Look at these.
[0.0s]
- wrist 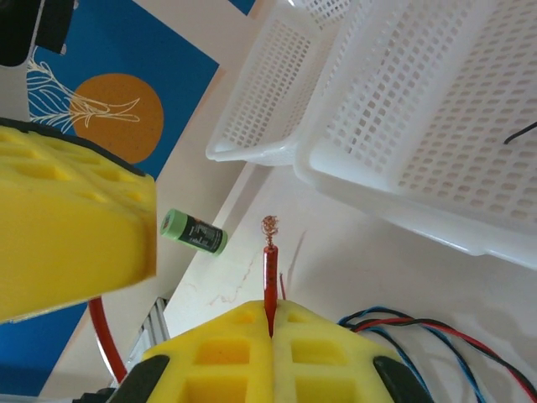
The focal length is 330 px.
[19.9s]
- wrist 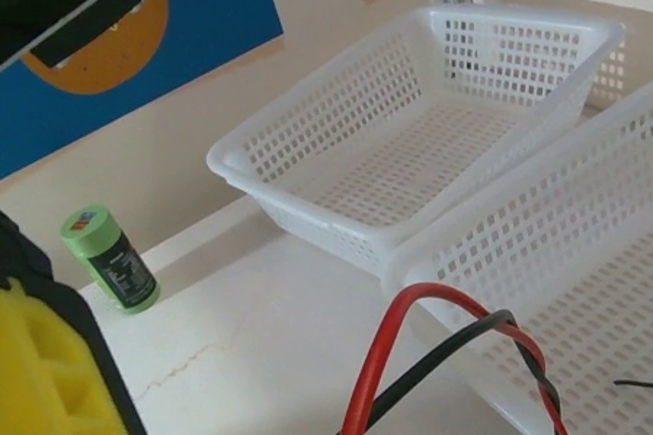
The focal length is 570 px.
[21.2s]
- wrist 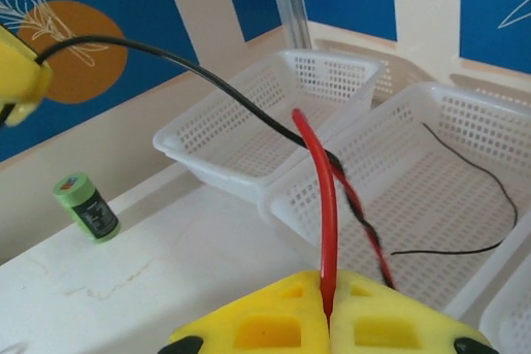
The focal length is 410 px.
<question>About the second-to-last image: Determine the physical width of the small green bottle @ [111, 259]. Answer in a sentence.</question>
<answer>I'd estimate 4.6 centimeters.</answer>
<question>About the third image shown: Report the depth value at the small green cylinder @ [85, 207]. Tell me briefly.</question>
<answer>Maybe 58.6 centimeters.</answer>
